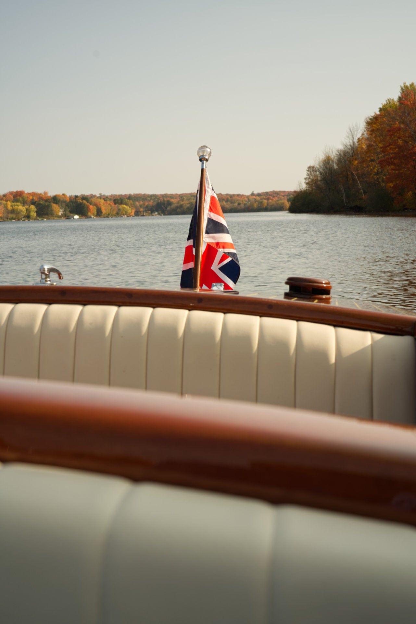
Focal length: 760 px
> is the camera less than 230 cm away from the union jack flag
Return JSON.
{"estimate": false}
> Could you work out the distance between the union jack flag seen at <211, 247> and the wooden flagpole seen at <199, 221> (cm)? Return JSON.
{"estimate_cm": 14}
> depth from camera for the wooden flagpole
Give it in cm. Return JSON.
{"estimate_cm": 309}
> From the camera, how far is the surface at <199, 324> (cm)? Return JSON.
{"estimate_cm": 231}
